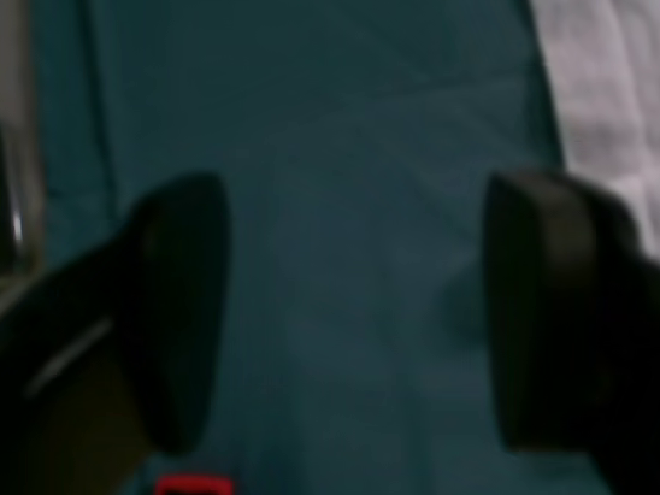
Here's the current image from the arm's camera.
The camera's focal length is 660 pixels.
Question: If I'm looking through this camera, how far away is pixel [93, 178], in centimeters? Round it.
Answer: approx. 28 cm

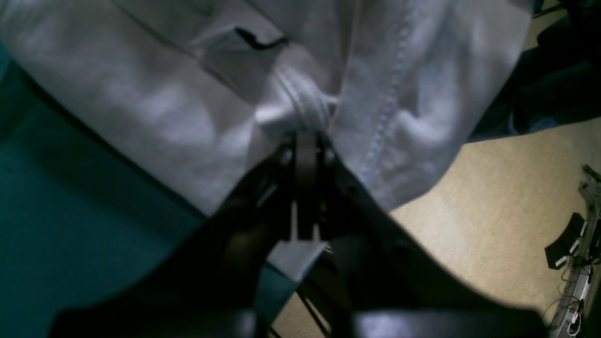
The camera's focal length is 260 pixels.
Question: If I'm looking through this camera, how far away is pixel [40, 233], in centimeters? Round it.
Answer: approx. 12 cm

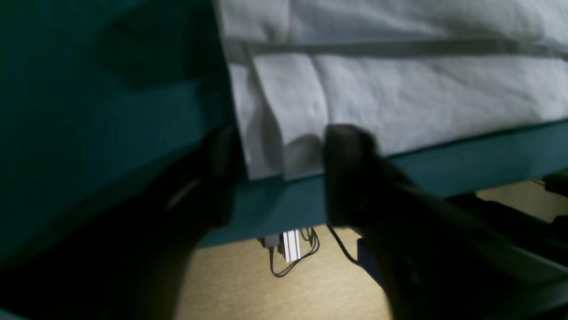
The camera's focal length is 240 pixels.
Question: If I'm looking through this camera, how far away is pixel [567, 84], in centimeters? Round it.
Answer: approx. 17 cm

